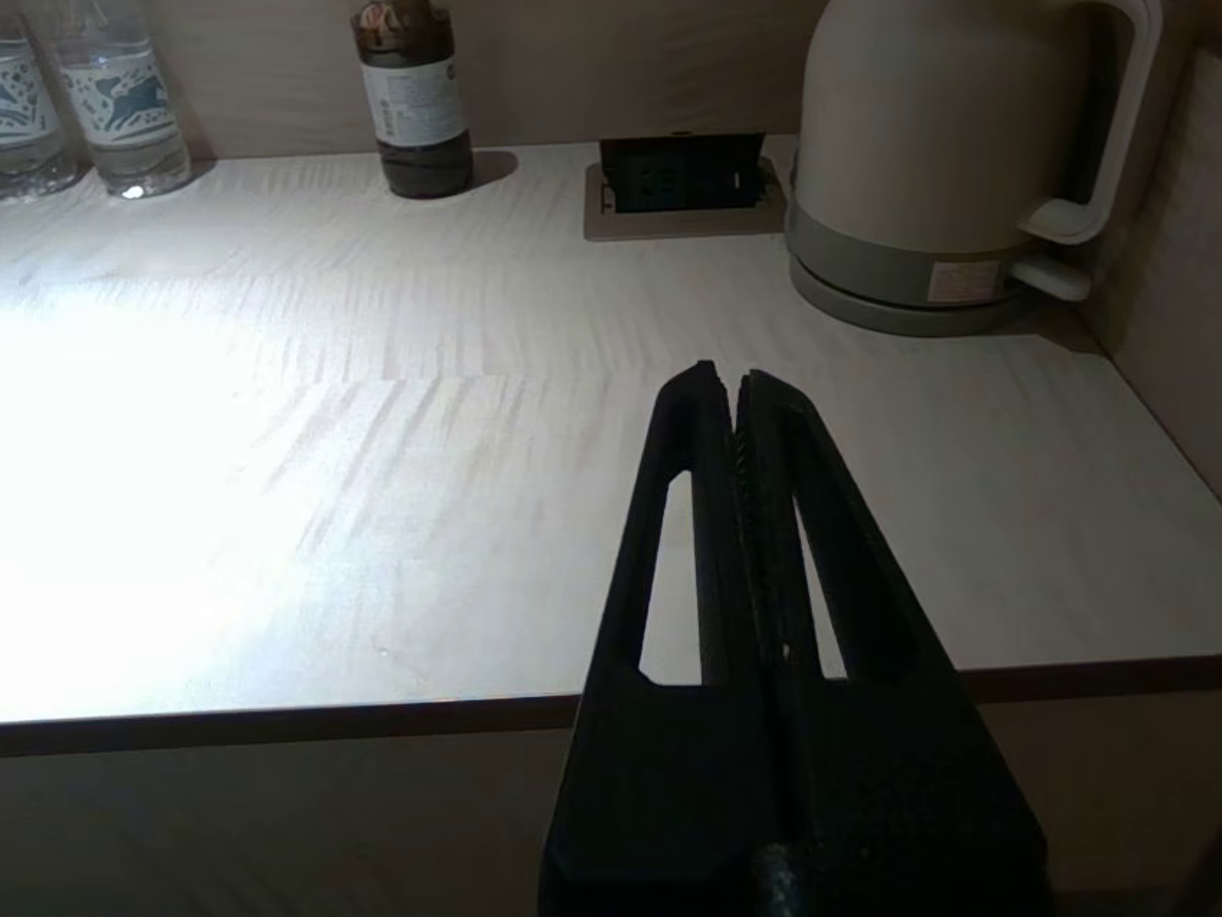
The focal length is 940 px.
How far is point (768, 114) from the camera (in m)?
0.71
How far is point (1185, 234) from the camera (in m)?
0.40
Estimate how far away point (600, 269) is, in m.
0.56
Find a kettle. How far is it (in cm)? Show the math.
Location: (946, 68)
Endpoints: (804, 103), (1152, 147)
Span in the image = √((1152 - 804)² + (147 - 103)²) = 351 px
Actual span ≈ 16.5 cm
Distance from the camera = focal length · actual span / span in the image = 940 · 16.5 / 351 = 44.2 cm
